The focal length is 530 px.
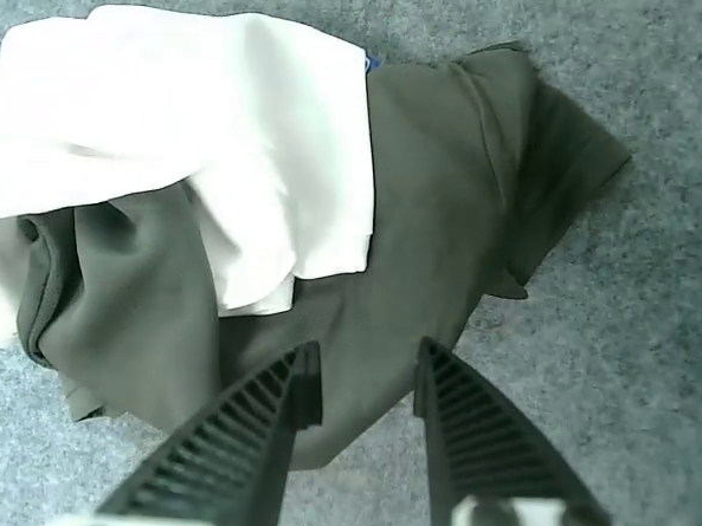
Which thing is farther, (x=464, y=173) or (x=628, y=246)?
(x=628, y=246)

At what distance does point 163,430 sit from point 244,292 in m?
0.056

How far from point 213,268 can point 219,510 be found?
121 millimetres

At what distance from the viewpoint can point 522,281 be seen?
0.235m

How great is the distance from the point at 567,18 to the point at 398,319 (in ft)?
0.534

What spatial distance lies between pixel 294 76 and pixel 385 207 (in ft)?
0.201

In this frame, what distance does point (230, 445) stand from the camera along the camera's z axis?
0.093 meters

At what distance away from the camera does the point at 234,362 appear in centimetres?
19.5

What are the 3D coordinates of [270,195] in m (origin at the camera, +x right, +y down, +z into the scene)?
(-0.026, -0.022, 0.172)

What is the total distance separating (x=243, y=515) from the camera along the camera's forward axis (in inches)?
3.07

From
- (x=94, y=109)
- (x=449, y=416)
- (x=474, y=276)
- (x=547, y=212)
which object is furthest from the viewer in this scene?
(x=547, y=212)

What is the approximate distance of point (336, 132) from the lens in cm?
20.4

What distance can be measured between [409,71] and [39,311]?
0.161 meters

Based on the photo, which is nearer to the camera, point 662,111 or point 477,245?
point 477,245

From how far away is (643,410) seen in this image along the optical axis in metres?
0.237

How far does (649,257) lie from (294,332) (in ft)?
0.526

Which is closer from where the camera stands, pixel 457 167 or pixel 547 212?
pixel 457 167

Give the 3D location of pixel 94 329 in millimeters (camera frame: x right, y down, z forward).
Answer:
(-88, 23, 183)

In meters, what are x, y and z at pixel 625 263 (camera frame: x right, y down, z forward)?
(0.122, 0.000, 0.238)

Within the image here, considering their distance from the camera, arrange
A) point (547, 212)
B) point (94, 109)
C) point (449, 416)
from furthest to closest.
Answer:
point (547, 212) → point (94, 109) → point (449, 416)

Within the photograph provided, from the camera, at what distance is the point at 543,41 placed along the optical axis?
0.246 metres

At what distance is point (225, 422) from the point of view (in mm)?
99

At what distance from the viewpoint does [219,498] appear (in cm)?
8.1
